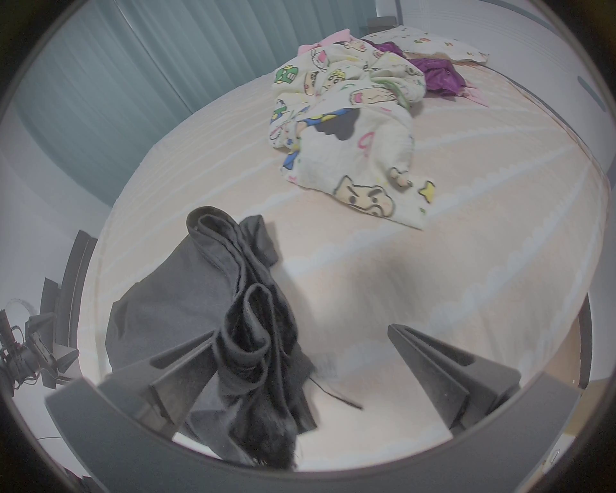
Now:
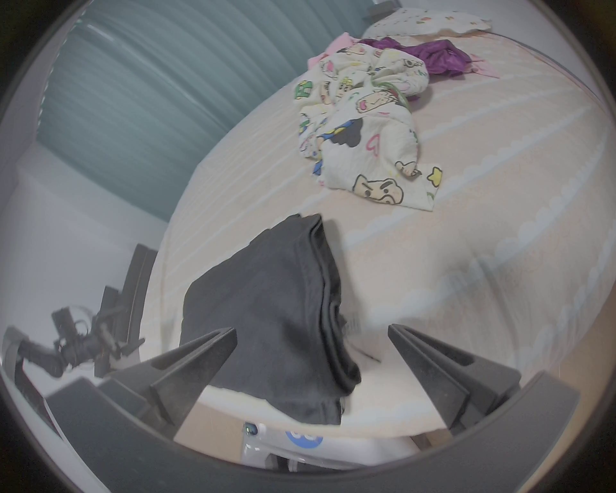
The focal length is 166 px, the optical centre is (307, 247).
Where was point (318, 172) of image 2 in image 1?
[289, 166]
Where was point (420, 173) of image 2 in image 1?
[411, 185]
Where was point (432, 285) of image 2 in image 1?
[424, 318]
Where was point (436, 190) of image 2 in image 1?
[428, 207]
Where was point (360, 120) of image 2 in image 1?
[356, 111]
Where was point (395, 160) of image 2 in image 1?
[389, 166]
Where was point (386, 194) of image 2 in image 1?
[374, 203]
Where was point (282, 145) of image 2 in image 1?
[248, 132]
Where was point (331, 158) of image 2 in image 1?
[313, 149]
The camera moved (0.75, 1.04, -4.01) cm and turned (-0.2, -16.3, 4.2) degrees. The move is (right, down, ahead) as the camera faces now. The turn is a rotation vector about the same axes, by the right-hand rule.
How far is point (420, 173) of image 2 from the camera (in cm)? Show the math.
Same point in image 1: (411, 185)
Lens distortion: too large to triangulate
Estimated depth ≈ 13.5 cm
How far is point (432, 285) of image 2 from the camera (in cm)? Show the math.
Same point in image 1: (424, 318)
Lens distortion: too large to triangulate
Estimated depth ≈ 10.4 cm
